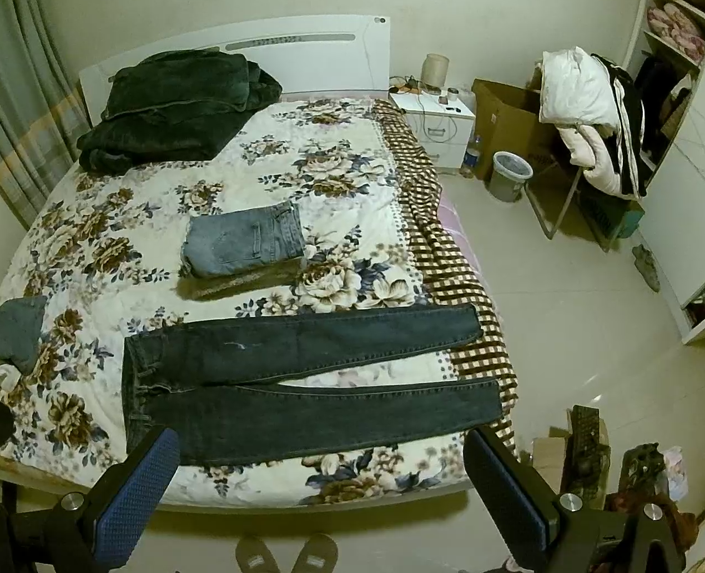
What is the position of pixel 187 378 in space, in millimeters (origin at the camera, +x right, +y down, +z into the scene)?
(-379, 206, 699)

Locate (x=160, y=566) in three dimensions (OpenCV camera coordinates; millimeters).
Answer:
(-654, 957, 739)

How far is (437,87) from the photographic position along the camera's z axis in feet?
6.151

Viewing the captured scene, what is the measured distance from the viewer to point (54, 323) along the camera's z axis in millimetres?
758

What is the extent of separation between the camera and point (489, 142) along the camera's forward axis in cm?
190.0

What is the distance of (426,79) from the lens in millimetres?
1854

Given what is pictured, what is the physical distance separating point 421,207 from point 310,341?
1.981ft

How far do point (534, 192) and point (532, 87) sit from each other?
0.762 metres

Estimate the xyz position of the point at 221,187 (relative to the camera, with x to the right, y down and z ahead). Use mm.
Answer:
(-468, -370, 1145)

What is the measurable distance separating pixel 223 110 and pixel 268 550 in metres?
1.785

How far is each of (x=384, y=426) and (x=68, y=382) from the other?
842 mm

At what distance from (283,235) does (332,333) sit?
27.1 cm

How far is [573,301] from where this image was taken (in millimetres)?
1630

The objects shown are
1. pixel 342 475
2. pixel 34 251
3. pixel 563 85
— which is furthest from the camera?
pixel 563 85

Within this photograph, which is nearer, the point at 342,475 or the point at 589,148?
the point at 342,475

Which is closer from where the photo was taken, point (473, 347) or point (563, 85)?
point (473, 347)

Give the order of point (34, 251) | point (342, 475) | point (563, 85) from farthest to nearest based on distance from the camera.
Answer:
point (563, 85) → point (34, 251) → point (342, 475)

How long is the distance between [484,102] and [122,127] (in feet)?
6.648

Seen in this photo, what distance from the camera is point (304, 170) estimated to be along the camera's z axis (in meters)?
1.218

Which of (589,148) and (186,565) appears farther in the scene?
(589,148)

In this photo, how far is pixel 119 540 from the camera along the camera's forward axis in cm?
5.8

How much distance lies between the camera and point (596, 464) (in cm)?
85.7

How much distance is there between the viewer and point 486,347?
2.642 feet
